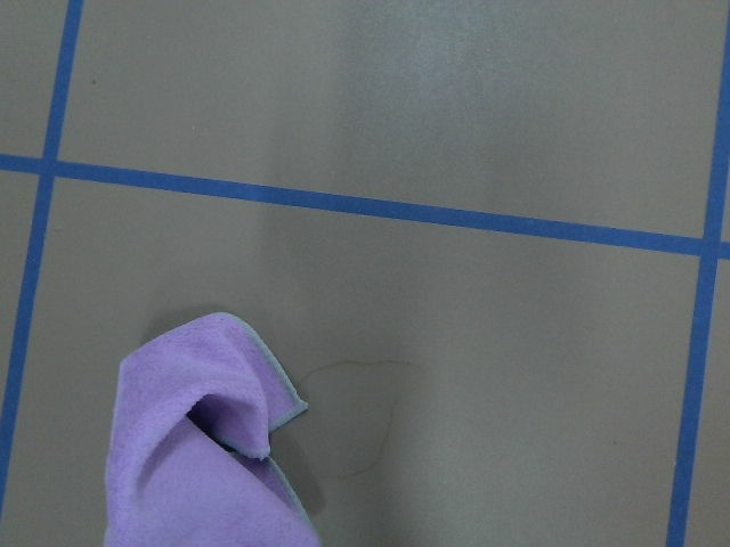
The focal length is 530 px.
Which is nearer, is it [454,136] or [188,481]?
[188,481]

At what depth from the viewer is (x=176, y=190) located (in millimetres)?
323

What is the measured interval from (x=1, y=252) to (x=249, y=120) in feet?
0.577

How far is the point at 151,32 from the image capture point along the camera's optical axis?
328 millimetres

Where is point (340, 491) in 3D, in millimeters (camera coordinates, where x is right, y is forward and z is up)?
(-15, 310, -129)

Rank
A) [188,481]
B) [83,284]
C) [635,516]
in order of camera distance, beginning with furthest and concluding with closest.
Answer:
[83,284]
[635,516]
[188,481]

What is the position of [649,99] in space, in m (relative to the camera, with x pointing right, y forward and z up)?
(0.165, 0.307, 0.101)

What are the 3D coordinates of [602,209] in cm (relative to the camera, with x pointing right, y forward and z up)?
(13.7, 30.7, 3.7)

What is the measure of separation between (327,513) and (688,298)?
0.243 metres

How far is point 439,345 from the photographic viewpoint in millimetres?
310

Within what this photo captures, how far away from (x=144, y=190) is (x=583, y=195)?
10.38 inches

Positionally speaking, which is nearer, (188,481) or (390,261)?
(188,481)

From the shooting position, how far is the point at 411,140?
0.315m

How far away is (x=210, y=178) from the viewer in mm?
322

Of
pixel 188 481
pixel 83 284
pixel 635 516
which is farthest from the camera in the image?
pixel 83 284

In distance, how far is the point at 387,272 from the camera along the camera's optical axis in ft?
1.027

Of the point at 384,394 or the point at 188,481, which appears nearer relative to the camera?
the point at 188,481

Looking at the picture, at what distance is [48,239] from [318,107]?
187mm

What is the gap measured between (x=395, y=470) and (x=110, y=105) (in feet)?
0.926

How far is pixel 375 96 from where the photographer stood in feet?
1.042

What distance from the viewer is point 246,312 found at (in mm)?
318

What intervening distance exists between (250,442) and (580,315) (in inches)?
7.92

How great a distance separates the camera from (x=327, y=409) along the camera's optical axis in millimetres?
312
